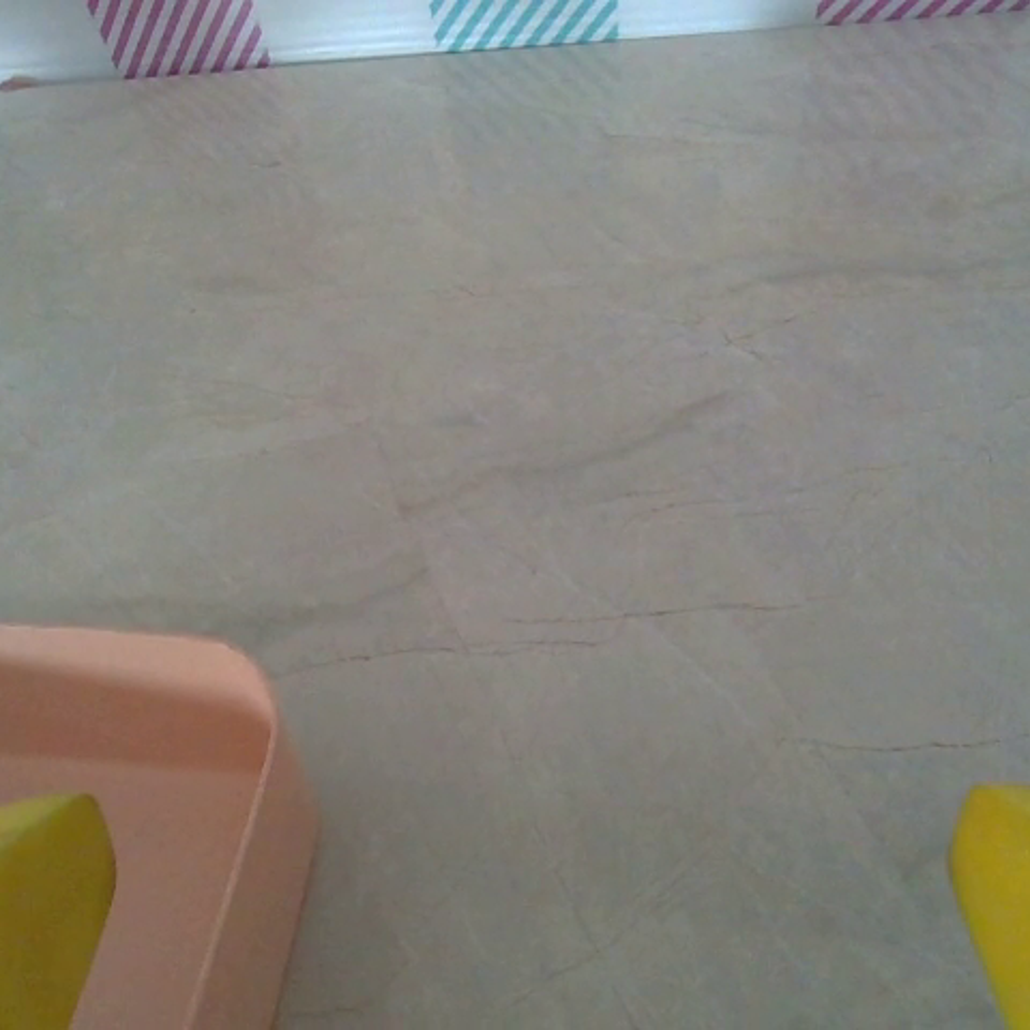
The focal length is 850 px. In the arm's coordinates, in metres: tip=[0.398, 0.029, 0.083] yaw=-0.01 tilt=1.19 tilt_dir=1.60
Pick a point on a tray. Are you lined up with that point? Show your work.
Tray: at (162, 655)
Spot straight below the gripper: (567, 991)
Error right in the image ≈ -0.066 m
Error up in the image ≈ 0.044 m
Image right, in the arm's axes = (cos(yaw), sin(yaw)) = (cos(-0.01), sin(-0.01)) = (1.000, -0.010)
Image up, in the arm's axes = (-sin(yaw), cos(yaw)) = (0.010, 1.000)
Move = error right × image right + error up × image up = -0.066 × (1.000, -0.010) + 0.044 × (0.010, 1.000) = (-0.066, 0.045) m
Goal = tip + move = (0.398, 0.029) + (-0.066, 0.045) = (0.332, 0.074) m
Length of the move = √((-0.066)² + 0.045²) = 0.080 m
Lined up (within 0.02 m)? 0.080 ≥ 0.02, so no
